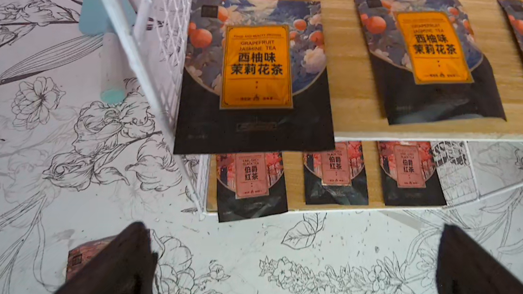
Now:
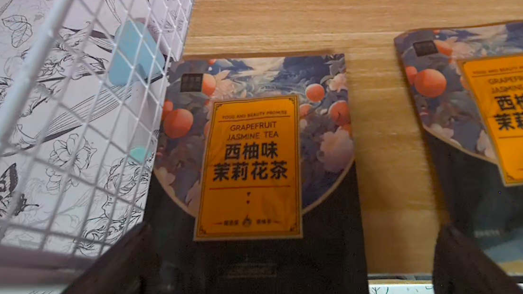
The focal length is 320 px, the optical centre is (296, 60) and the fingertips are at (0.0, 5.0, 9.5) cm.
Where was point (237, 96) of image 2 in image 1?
[244, 23]
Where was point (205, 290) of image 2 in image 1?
[229, 137]
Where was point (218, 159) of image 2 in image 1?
[233, 61]
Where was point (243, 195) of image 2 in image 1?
[253, 83]
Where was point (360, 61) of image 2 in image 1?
[330, 8]
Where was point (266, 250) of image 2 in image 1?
[269, 115]
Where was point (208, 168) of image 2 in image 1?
[227, 67]
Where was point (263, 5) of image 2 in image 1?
out of view
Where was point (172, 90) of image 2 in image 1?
[194, 15]
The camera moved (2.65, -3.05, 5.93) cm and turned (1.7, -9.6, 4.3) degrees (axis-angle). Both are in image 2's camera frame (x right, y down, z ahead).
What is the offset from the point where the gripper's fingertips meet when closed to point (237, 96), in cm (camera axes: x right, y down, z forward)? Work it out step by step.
In image 1: (244, 23)
Lens distortion: small, but non-square pixels can throw off triangulation
Estimated depth ≈ 14.6 cm
Right of the camera = (x - centre x) · depth / focal length = (237 - 296) · 14.6 / 320 = -2.7 cm
Down from the camera = (y - centre y) · depth / focal length = (96 - 60) · 14.6 / 320 = 1.6 cm
From the fingertips = (right, down, depth) - fingertips = (-2.7, 1.6, 14.6) - (0.0, 5.0, 9.5) = (-2.7, -3.4, 5.1) cm
Would the fingertips close on that exact spot? no
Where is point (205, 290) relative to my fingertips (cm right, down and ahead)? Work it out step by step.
In image 1: (229, 137)
Lens distortion: small
Corrected for the turn = (229, 137) rotated by (-1.7, 9.6, -4.3) degrees = (289, 148)
Shift in y = 148 - 290 = -142 px
Pixels from centre = 148 - 60 = 88 px
Depth = (focal length · move down - pixels from centre · move ahead) / shift = (320 · (-3.05) - 88 · 5.93) / (-142) = (-976 - 521.84) / (-142) = -1497.84 / (-142) = 10.5 cm
Right of the camera ≈ -3.0 cm
Down from the camera ≈ 7.1 cm
From the fingertips = (right, down, depth) - fingertips = (-3.0, 7.1, 10.5) - (0.0, 5.0, 9.5) = (-3.0, 2.1, 1.0) cm
Would the fingertips close on that exact spot? no
